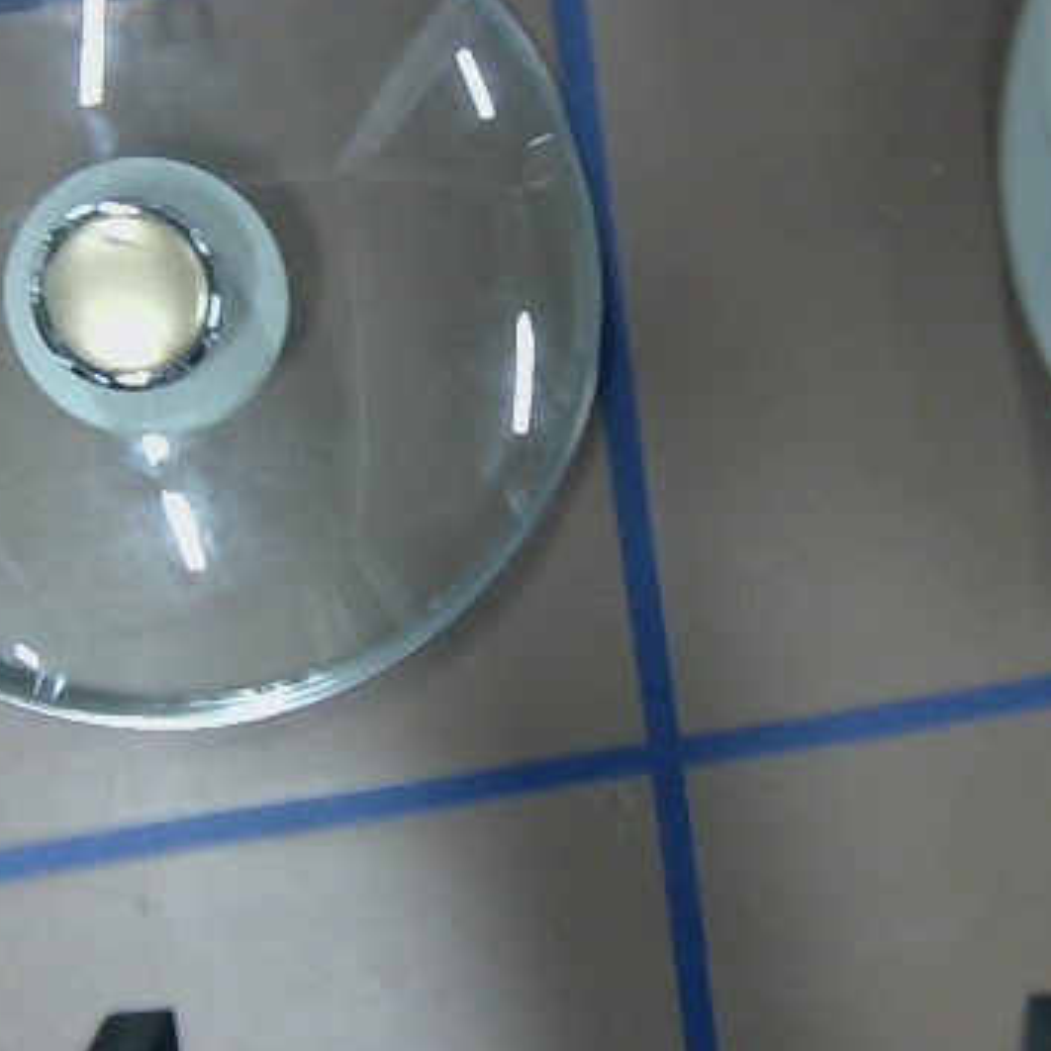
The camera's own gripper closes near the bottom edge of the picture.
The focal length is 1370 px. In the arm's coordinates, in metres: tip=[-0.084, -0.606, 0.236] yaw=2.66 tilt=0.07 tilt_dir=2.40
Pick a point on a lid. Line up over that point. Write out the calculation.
Lid: at (155, 262)
Spot straight below the gripper: (473, 638)
Offset right in the image ≈ -0.077 m
Offset up in the image ≈ 0.103 m
Image right, in the arm's axes = (cos(yaw), sin(yaw)) = (cos(2.66), sin(2.66)) = (-0.886, 0.463)
Image up, in the arm's axes = (-sin(yaw), cos(yaw)) = (-0.463, -0.886)
Move = offset right × image right + offset up × image up = -0.077 × (-0.886, 0.463) + 0.103 × (-0.463, -0.886) = (0.021, -0.127) m
New position = tip + move = (-0.084, -0.606) + (0.021, -0.127) = (-0.063, -0.733) m
Distance to move = √(0.021² + (-0.127)²) = 0.129 m
Lined up already (within 0.02 m)? 0.129 ≥ 0.02, so no
